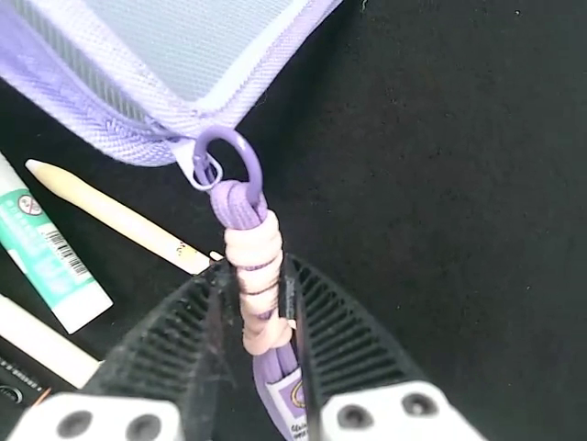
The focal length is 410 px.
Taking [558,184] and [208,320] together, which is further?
[558,184]

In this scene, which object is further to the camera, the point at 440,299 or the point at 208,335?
the point at 440,299

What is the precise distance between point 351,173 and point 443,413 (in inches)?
6.33

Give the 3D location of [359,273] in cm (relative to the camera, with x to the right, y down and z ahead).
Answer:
(3.2, 2.8, 21.8)

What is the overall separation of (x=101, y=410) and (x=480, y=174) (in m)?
0.231

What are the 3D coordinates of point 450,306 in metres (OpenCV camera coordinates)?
(0.084, 0.048, 0.230)

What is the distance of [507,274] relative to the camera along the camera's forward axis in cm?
24.3

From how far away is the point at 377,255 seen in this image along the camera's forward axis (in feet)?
0.728

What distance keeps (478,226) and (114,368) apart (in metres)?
0.212

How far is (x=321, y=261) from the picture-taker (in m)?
0.212

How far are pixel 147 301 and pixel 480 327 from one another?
178 mm

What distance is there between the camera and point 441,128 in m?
0.242

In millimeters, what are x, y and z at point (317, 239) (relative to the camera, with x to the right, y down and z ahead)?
(9, 10, 214)

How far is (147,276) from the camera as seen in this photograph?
191 mm

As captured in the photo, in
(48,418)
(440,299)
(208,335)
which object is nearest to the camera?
(48,418)

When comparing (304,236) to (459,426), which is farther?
(304,236)

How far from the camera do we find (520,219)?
0.249 metres

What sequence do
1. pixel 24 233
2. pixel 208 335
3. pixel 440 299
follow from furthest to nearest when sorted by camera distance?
pixel 440 299, pixel 24 233, pixel 208 335

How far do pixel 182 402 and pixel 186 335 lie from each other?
0.020m

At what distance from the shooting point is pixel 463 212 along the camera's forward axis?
0.785 feet

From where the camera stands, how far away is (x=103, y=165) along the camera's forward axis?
191mm

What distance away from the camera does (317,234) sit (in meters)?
0.214

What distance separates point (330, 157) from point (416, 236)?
65mm
